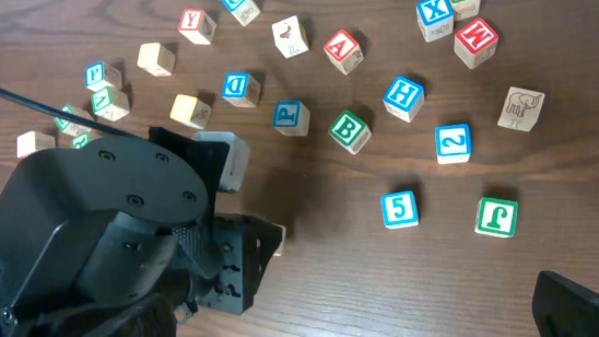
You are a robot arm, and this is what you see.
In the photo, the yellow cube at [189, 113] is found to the left of the gripper.
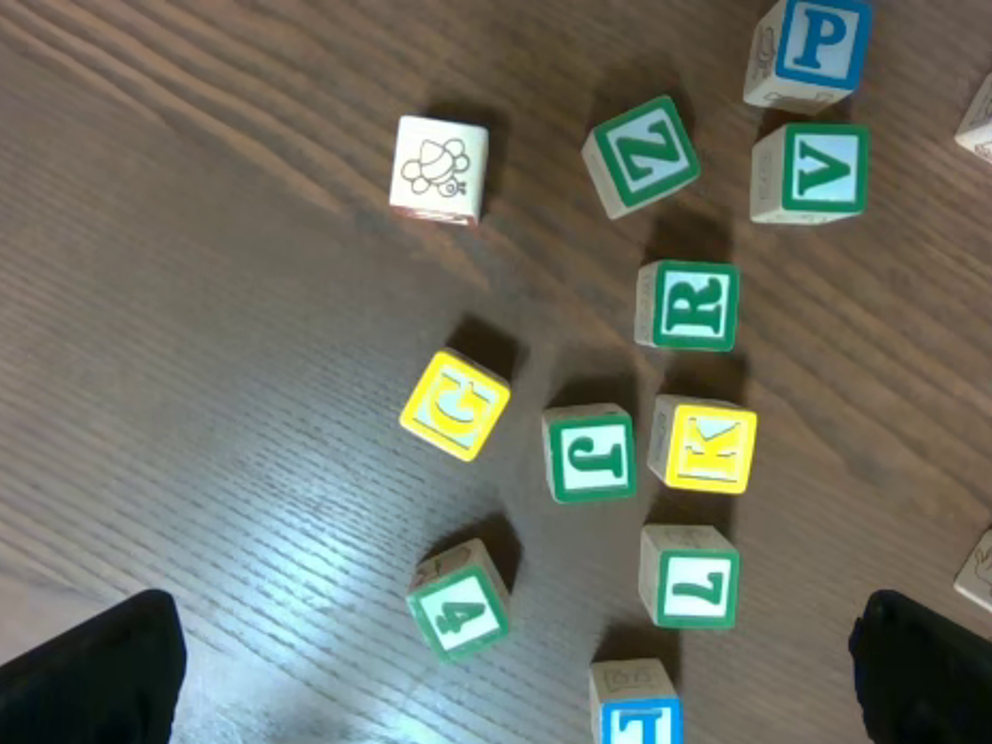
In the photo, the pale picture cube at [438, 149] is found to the left of the gripper.
